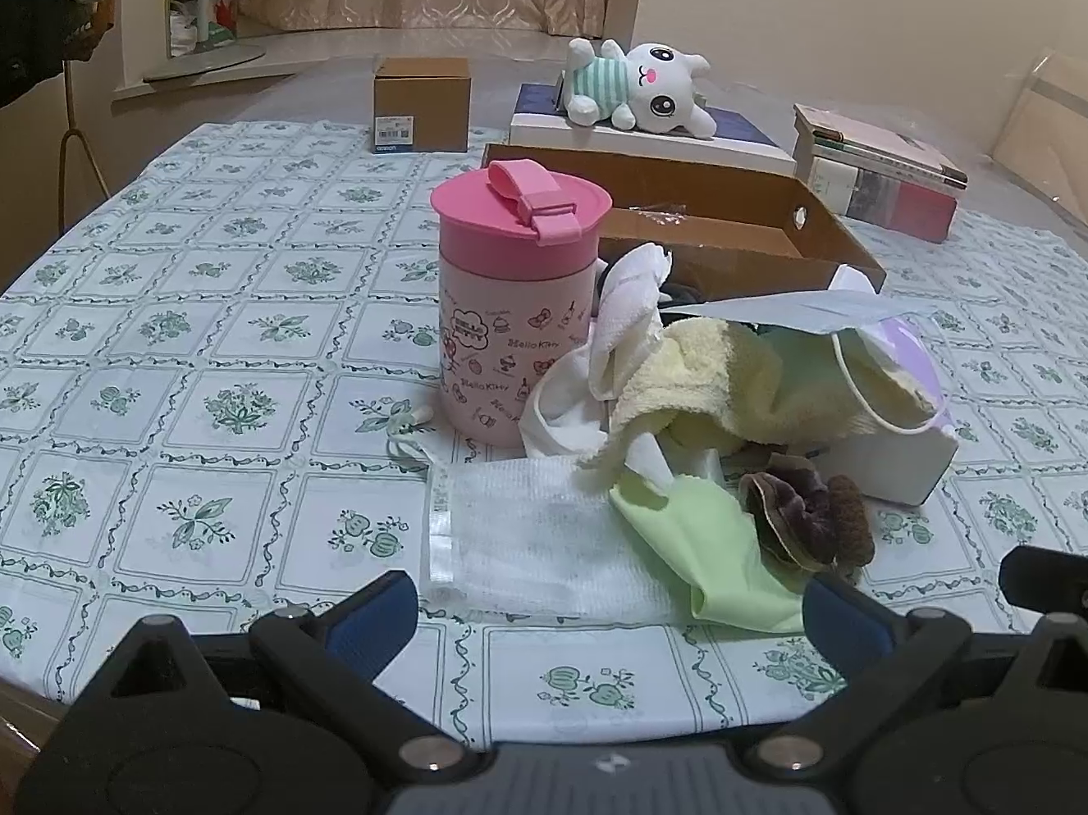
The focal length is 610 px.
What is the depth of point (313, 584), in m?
0.257
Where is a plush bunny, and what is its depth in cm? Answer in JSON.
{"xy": [643, 88], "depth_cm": 64.6}
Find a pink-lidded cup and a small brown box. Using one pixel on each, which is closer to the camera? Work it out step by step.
Pink-lidded cup: pixel (520, 225), depth ≈ 26.6 cm
Small brown box: pixel (420, 96), depth ≈ 65.2 cm
Comparison: 26.6 < 65.2
Answer: pink-lidded cup
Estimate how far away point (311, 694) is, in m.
0.071
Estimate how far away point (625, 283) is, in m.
0.348
